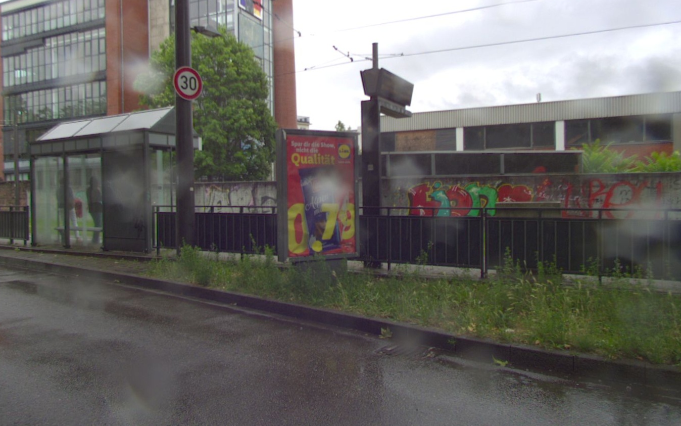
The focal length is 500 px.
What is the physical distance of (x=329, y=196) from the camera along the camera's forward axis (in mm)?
7471

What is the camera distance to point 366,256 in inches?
318

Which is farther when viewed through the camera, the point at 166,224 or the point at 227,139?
the point at 227,139

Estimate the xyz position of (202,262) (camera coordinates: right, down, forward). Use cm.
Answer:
(-229, 79, 817)

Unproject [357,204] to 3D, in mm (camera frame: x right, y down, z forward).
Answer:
(254, -128, 7692)

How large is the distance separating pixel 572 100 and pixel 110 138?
1861 cm

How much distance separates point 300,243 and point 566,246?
3557 mm

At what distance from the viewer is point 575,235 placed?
22.7 ft

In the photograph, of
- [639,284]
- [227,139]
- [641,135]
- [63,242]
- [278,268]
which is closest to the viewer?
[639,284]

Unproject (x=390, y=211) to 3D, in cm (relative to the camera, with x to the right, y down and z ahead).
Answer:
(77, -2, 794)

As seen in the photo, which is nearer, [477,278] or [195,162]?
[477,278]

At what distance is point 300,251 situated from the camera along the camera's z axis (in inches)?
284

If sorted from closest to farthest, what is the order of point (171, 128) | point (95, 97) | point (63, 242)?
point (171, 128), point (63, 242), point (95, 97)

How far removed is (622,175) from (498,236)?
11022 millimetres

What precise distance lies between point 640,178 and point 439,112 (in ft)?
31.2

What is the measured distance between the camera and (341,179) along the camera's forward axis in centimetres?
753

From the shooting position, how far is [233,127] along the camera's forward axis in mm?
31174

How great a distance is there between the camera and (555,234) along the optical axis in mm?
7010

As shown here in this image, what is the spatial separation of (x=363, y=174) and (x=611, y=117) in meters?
17.2

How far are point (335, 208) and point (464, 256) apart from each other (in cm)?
198

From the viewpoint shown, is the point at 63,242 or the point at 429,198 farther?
the point at 429,198

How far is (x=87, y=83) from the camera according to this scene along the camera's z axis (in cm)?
3697

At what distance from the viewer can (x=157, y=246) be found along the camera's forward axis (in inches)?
394
